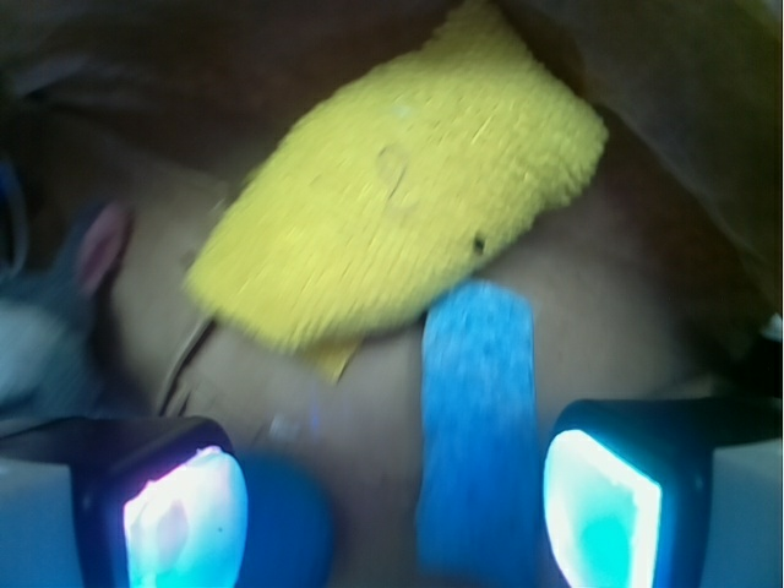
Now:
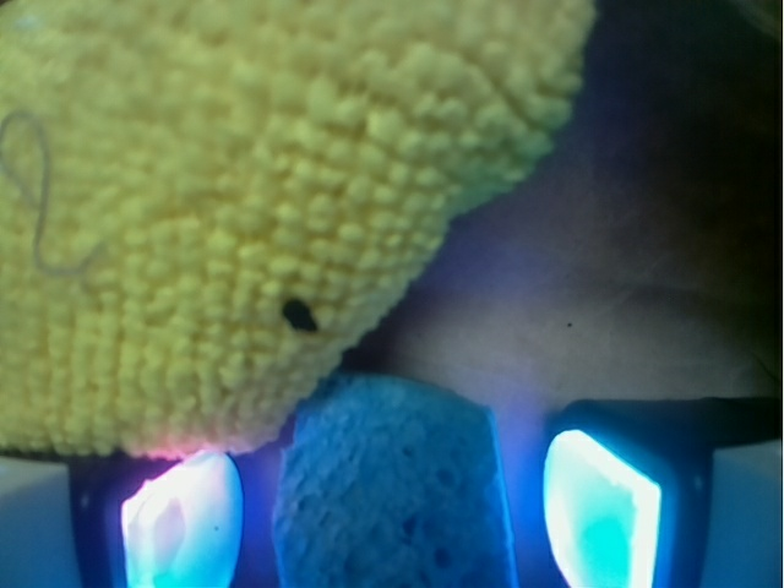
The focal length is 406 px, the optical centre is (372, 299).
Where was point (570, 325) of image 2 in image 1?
[578, 275]
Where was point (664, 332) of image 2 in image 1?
[631, 285]
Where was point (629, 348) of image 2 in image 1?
[609, 291]
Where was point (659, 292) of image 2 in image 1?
[632, 261]
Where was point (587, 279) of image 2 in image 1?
[592, 248]
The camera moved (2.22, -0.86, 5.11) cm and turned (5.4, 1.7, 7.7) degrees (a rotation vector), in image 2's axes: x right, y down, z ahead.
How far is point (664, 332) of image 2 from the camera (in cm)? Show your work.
Match in image 1: (631, 285)
Lens distortion: too large to triangulate
Depth ~ 6.4 cm
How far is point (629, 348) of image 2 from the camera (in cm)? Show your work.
Match in image 1: (609, 291)
Lens distortion: too large to triangulate
Depth ~ 6.4 cm
